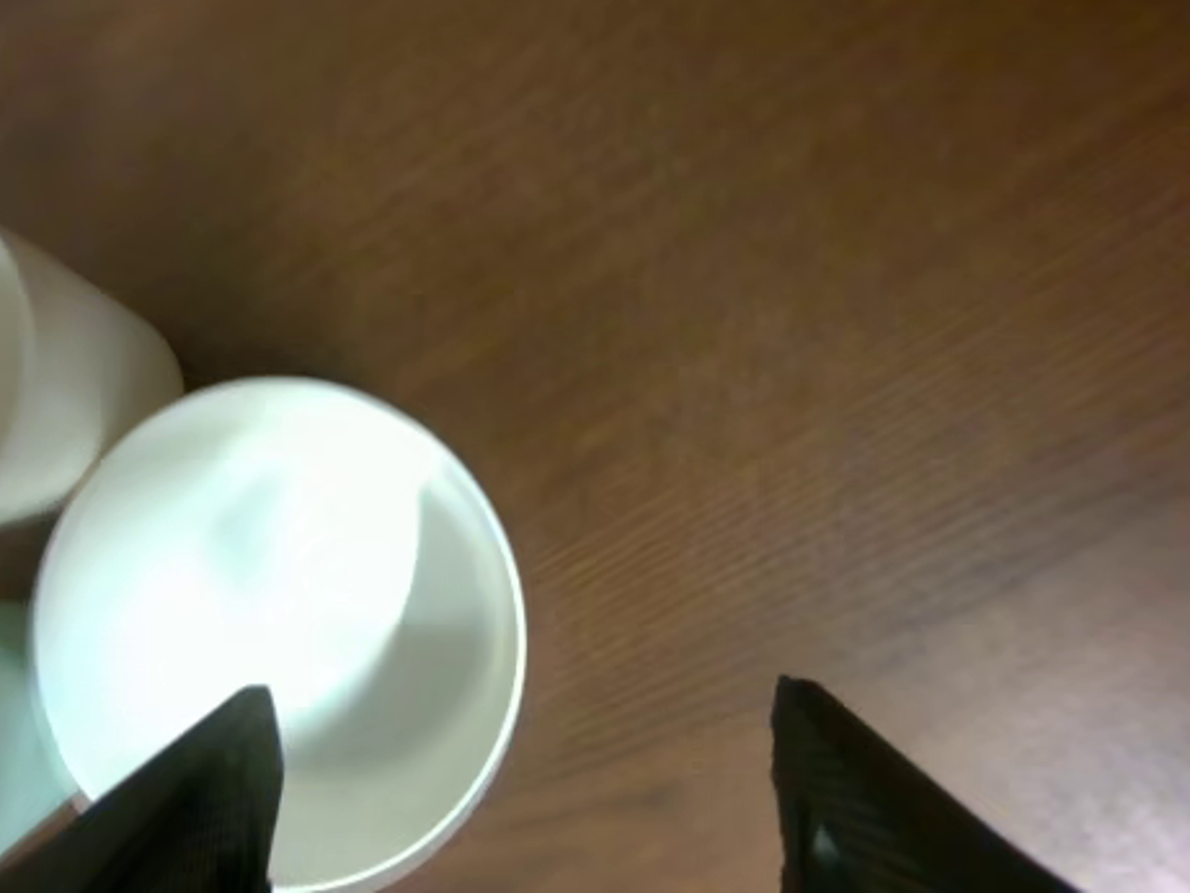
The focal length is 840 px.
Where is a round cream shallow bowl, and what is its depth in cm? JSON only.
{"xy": [396, 734], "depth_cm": 23.2}
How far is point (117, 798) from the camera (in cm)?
6.8
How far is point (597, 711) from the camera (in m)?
0.231
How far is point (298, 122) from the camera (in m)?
0.255
